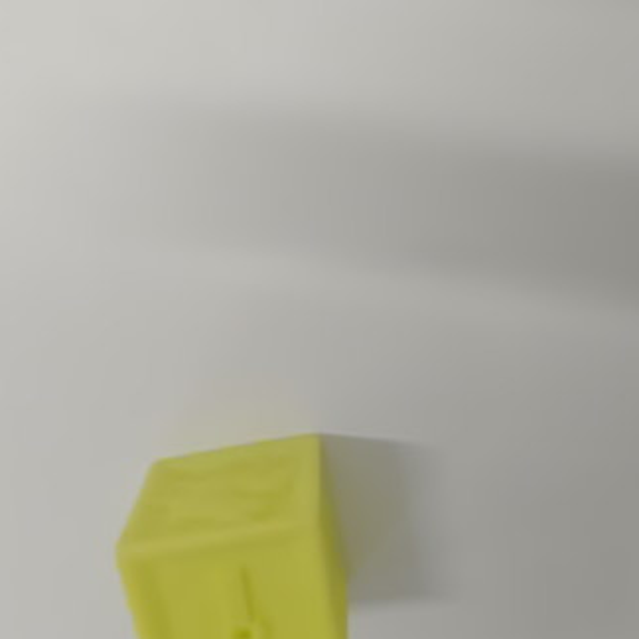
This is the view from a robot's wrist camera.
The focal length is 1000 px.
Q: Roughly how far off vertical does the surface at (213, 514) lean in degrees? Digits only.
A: 1
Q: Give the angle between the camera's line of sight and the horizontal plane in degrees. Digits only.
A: 73
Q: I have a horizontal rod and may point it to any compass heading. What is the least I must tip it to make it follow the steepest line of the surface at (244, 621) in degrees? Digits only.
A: 2
